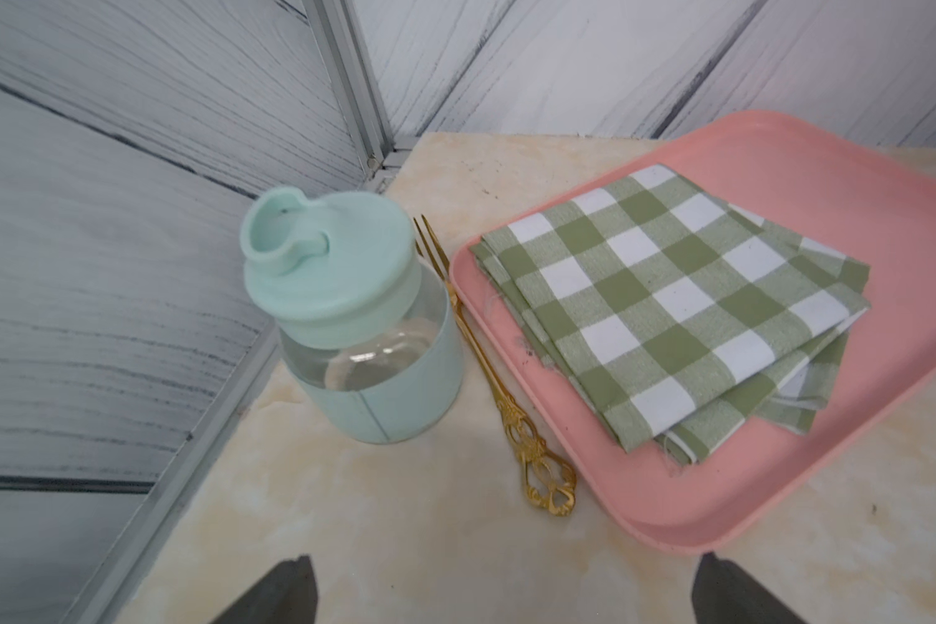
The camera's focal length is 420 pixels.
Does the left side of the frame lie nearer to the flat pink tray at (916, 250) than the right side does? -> No
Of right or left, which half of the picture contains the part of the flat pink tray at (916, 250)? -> Right
